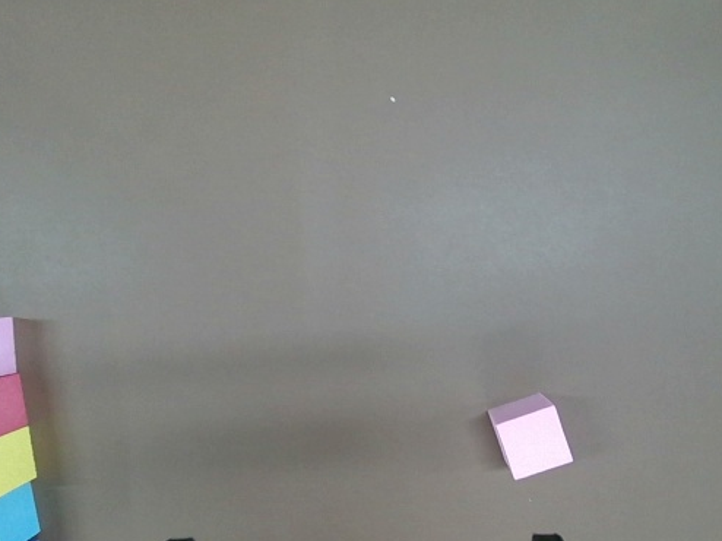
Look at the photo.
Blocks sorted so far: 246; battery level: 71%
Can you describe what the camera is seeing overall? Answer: The camera looks down on a plain grey-brown surface that is mostly empty. Some coloured blocks are lined up at the left edge, and another block sits alone toward the lower right. Small dark tips, probably the gripper's, just show at the bottom edge.
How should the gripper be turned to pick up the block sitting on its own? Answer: Line the jaws up with its tilted sides.
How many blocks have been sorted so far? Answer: 246 blocks
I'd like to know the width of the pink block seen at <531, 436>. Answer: 2.5 in
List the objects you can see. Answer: Two light pink blocks, a dark pink or red block, a yellow block, a blue block, and dark tips at the bottom edge.
